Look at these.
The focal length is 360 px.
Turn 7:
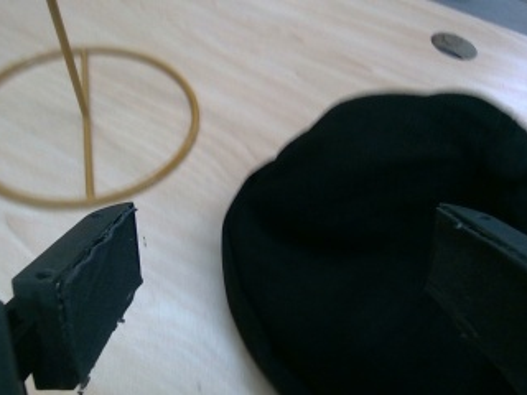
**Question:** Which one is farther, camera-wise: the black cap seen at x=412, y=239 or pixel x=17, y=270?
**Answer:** pixel x=17, y=270

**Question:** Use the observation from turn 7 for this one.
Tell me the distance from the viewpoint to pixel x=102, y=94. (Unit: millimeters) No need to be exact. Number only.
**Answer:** 269

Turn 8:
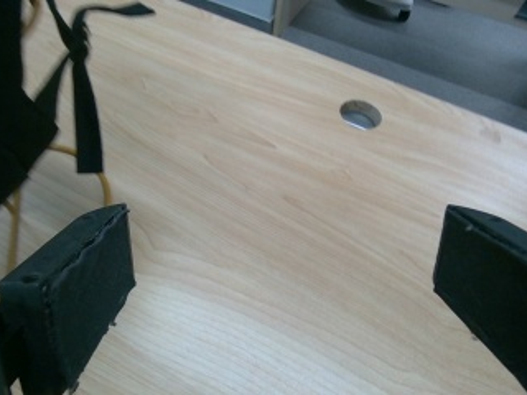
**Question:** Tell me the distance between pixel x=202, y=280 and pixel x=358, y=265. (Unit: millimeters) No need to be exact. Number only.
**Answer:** 134

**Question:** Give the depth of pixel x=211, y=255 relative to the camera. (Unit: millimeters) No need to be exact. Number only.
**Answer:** 303

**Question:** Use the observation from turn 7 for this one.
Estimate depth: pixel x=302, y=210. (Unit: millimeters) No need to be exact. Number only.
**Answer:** 164

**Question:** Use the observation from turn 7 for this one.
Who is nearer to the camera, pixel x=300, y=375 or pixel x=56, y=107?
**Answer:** pixel x=300, y=375

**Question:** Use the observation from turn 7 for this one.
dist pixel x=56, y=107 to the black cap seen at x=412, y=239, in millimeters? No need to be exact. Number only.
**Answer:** 251

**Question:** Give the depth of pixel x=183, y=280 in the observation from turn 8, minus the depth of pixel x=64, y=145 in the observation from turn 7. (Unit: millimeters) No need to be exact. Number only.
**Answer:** 51

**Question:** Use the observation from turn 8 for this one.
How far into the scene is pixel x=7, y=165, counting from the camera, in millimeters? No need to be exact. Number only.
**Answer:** 172

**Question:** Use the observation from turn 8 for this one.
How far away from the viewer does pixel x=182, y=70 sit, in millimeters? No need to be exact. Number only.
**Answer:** 439

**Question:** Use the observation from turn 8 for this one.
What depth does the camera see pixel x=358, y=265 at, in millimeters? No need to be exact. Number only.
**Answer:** 313

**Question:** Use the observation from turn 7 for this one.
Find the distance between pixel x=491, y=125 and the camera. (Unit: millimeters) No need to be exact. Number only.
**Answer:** 132

